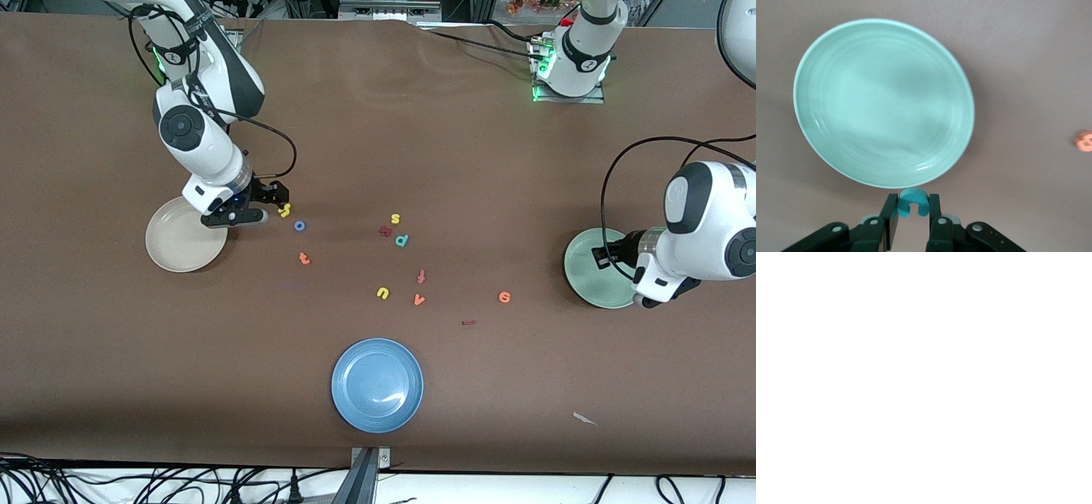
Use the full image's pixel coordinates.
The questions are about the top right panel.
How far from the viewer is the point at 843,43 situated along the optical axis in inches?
7.99

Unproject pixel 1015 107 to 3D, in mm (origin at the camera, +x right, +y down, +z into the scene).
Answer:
(106, -24, 239)

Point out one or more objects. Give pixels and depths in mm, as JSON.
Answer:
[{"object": "green plate", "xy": [882, 102], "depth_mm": 237}]

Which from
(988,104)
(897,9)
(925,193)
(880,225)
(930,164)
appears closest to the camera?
(880,225)

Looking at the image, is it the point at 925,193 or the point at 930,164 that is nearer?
the point at 925,193

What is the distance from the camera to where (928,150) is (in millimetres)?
258

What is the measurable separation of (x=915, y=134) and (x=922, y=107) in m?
0.036

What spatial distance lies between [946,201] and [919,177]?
7.6 centimetres

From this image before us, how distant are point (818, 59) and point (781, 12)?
6.0cm

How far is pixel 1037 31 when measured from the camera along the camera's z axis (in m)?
0.203

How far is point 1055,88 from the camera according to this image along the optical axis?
0.227 metres

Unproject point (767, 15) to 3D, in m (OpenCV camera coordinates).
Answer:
(-0.162, -0.116, 0.208)

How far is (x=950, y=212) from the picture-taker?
31.6cm

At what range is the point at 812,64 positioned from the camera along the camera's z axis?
20.8 centimetres

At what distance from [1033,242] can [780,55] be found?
1.480 feet

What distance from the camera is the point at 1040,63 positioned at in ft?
0.710

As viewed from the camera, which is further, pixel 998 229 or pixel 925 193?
pixel 998 229

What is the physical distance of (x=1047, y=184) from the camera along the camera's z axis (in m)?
0.284
